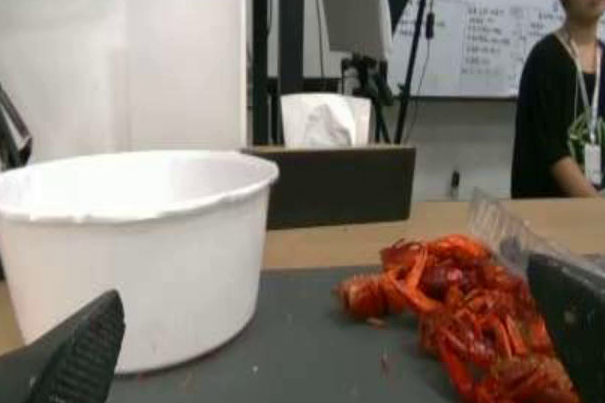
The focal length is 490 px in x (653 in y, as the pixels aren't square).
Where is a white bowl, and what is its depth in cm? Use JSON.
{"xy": [163, 228], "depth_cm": 30.3}
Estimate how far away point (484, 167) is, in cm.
285.1
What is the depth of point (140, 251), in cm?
30.3
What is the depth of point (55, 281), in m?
0.310
